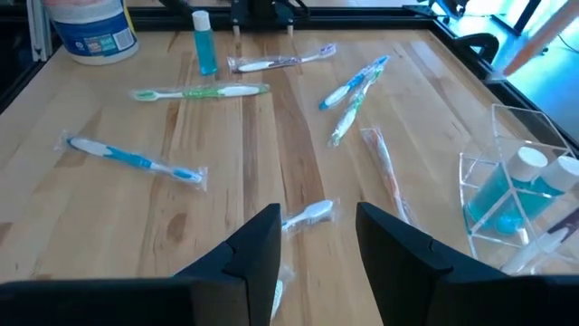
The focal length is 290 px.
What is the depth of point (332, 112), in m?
0.418
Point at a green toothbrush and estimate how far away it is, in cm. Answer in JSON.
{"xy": [232, 90], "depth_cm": 43.3}
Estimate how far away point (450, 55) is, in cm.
55.4
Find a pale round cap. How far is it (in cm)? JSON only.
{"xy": [202, 23], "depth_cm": 41.6}
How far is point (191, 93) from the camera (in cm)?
42.6
